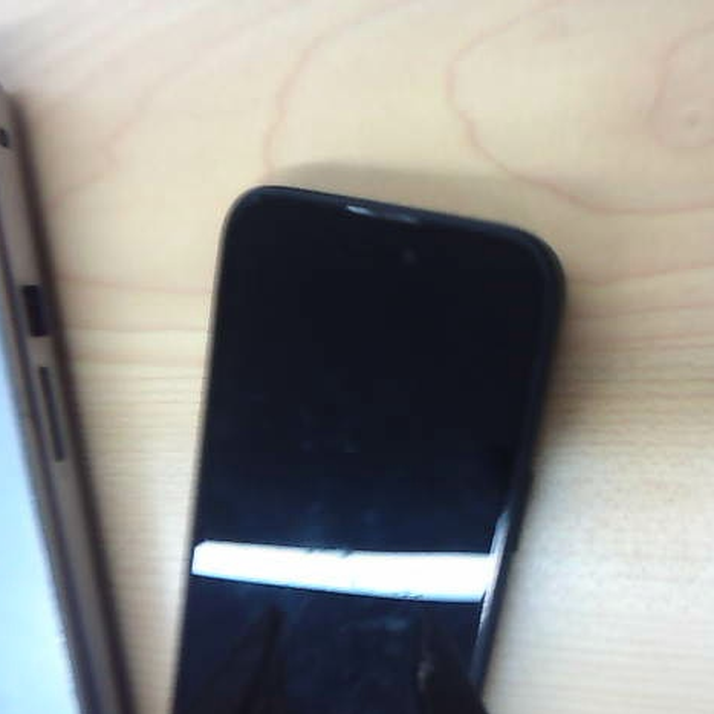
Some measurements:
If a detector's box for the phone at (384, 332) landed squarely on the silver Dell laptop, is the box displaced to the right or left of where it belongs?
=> Left
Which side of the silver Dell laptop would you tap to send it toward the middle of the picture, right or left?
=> Left
